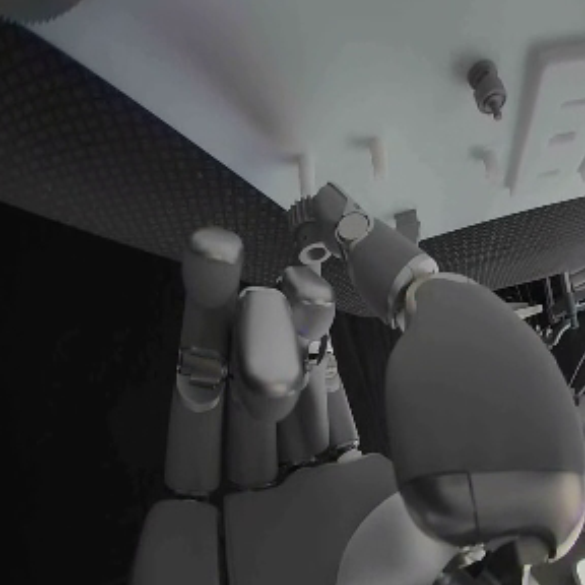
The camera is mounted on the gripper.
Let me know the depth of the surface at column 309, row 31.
8.2 centimetres, roughly.
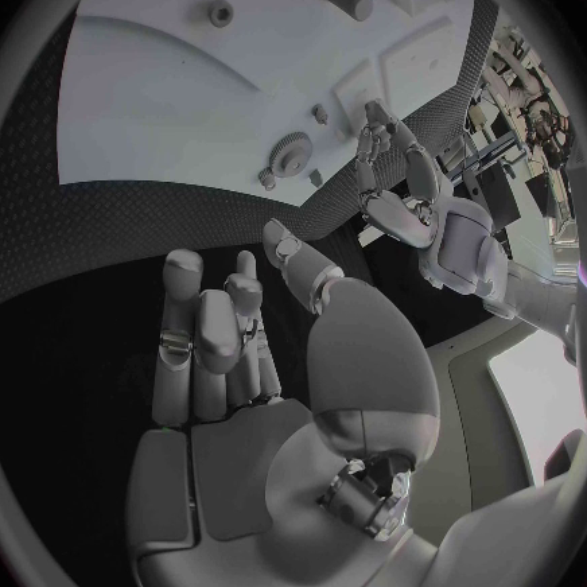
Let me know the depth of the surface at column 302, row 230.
55.3 centimetres, roughly.
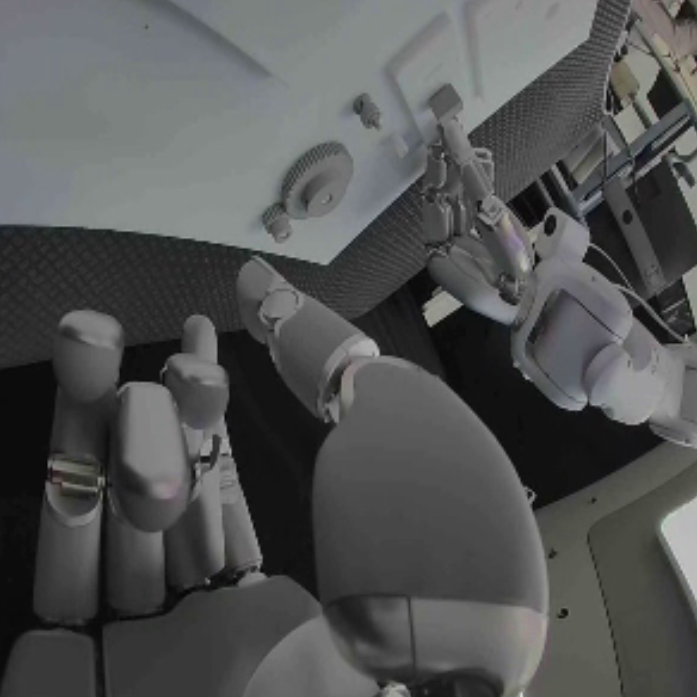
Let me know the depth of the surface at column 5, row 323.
12.8 centimetres, roughly.
